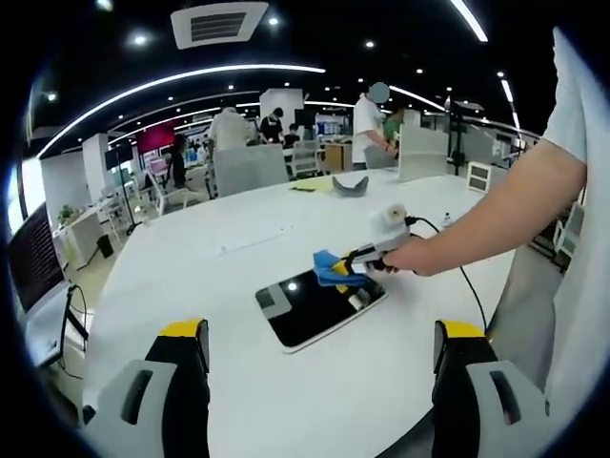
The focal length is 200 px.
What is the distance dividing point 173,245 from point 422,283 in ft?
2.566

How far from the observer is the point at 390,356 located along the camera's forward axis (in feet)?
0.869

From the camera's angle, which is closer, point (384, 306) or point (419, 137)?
point (384, 306)

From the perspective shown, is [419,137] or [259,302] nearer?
[259,302]

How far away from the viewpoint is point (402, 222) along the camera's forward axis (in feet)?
1.045

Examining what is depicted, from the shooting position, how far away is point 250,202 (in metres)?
0.932

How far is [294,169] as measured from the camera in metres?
3.062

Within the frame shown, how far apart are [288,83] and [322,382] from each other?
639.3cm

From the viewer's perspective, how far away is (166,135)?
6.294ft

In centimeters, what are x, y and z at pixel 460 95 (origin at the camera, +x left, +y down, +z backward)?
(-402.5, -387.6, -356.4)

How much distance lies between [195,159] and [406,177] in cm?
616.8

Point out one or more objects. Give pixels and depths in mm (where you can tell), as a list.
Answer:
- mirror (319, 309)
- white table (248, 258): 523 mm
- blue cleaning cloth (328, 265): 445 mm

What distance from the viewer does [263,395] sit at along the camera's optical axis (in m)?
0.214

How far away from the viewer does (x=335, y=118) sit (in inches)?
213.82

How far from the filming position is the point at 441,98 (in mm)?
4226

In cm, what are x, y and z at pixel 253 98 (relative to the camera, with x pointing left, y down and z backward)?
(209.8, -439.4, -525.9)

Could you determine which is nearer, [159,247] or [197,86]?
[159,247]

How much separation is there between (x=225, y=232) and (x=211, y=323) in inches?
15.87
